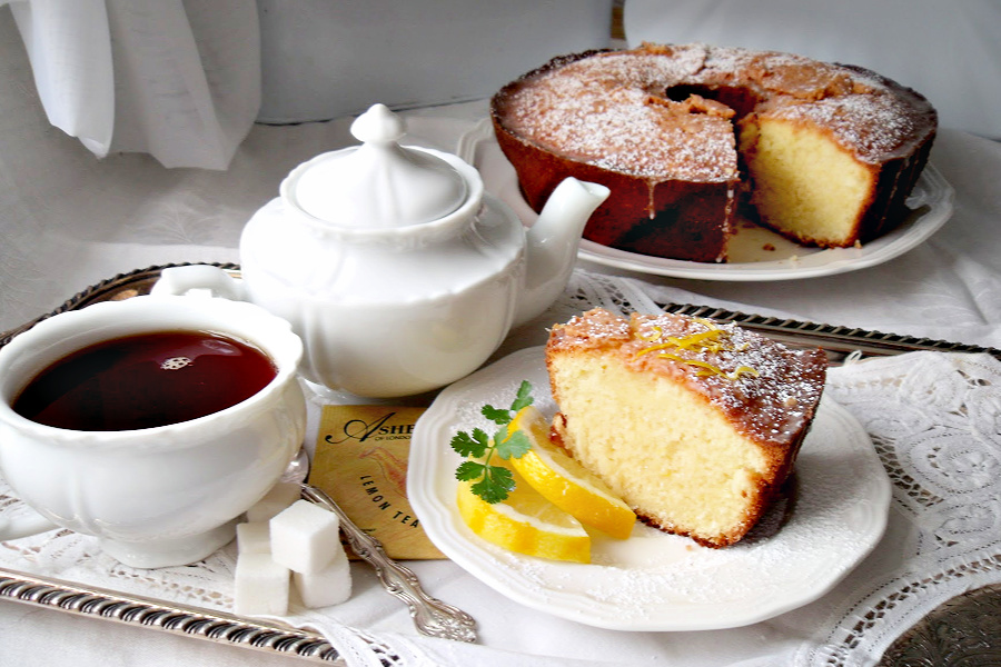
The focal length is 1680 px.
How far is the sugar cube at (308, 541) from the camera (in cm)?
60.9
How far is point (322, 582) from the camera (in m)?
0.62
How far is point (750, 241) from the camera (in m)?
0.89
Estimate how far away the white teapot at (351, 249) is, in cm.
68.3
